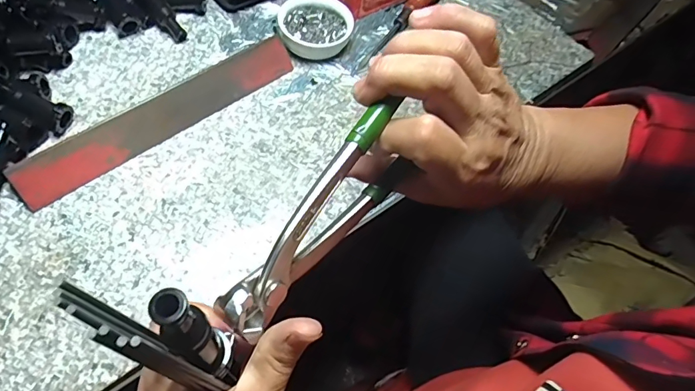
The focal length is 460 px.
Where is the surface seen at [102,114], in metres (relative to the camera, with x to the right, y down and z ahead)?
(-0.219, -0.073, 0.395)

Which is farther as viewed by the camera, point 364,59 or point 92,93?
point 364,59

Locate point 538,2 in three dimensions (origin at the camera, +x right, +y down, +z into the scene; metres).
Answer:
(0.233, -0.240, 0.614)

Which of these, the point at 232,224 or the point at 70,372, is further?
the point at 232,224

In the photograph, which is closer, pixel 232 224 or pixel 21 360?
pixel 21 360

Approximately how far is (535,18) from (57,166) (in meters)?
0.52

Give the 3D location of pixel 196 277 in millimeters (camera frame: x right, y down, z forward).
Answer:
(-111, 60, 328)

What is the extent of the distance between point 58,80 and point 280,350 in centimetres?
35.9

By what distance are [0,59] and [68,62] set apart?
5.5cm

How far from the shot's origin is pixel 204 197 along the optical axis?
0.36 m

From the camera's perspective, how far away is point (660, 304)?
1.03 metres

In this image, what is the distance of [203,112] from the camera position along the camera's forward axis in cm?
40.8

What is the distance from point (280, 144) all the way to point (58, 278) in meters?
0.20

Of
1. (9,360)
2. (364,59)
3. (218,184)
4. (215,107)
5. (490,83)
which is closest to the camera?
(490,83)

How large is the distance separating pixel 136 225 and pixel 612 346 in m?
0.32

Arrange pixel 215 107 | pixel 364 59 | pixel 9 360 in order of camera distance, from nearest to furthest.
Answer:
pixel 9 360, pixel 215 107, pixel 364 59

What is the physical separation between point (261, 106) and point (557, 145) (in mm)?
249

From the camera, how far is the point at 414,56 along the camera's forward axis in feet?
0.72

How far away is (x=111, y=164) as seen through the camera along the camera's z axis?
36.5 centimetres

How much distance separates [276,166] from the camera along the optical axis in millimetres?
391

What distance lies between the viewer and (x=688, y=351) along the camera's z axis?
247 mm

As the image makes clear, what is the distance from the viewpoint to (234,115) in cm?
41.6

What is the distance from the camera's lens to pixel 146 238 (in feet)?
1.11
